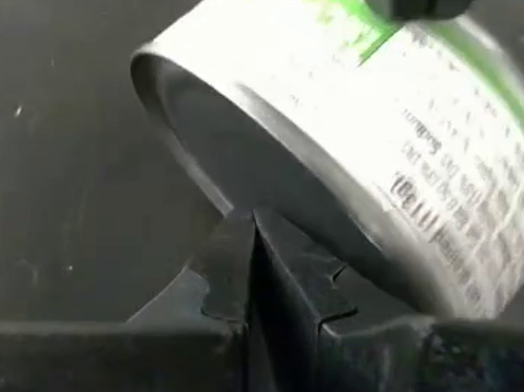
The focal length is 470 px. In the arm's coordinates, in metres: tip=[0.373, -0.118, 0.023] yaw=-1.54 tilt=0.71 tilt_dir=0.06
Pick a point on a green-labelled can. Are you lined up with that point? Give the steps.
Green-labelled can: pixel (381, 160)
Going straight down, the gripper lands at: (251, 249)
Error right in the image ≈ 0.018 m
Error up in the image ≈ 0.003 m
Image right, in the arm's axes = (cos(yaw), sin(yaw)) = (cos(-1.54), sin(-1.54)) = (0.031, -1.000)
Image up, in the arm's axes = (-sin(yaw), cos(yaw)) = (1.000, 0.031)
Move = error right * image right + error up * image up = 0.018 * (0.031, -1.000) + 0.003 * (1.000, 0.031) = (0.004, -0.018) m
Target = tip + move = (0.373, -0.118) + (0.004, -0.018) = (0.377, -0.136) m
Distance to move = sqrt(0.004^2 + (-0.018)^2) = 0.018 m
Lined up (within 0.02 m)? 0.018 < 0.02, so yes
